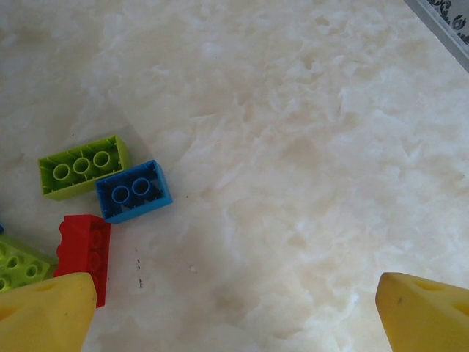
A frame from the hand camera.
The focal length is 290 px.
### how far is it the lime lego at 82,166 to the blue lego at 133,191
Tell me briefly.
Best guess: 2.0 inches.

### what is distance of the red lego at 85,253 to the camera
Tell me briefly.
7.6 inches.

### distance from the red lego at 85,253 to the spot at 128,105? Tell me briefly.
It comes to 5.2 inches.

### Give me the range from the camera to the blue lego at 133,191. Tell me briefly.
I'd say 8.3 inches.

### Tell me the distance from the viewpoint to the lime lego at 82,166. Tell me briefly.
Depth: 8.9 inches.

